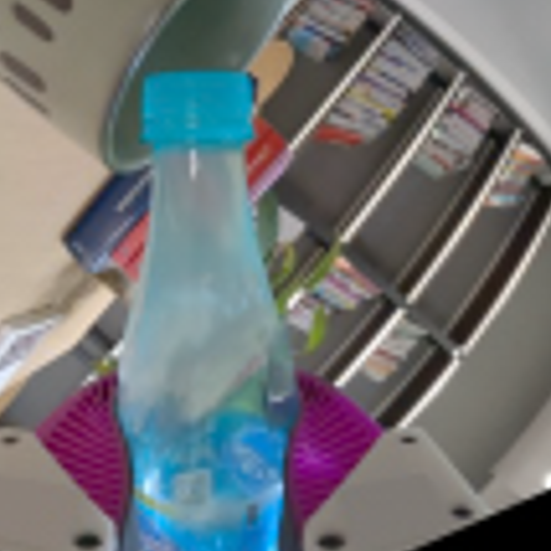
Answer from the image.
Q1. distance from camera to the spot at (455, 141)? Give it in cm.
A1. 197.5

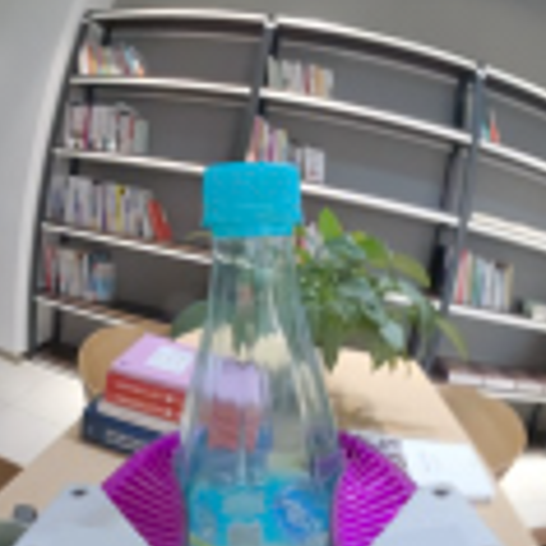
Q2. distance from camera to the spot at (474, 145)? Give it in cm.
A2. 169.9

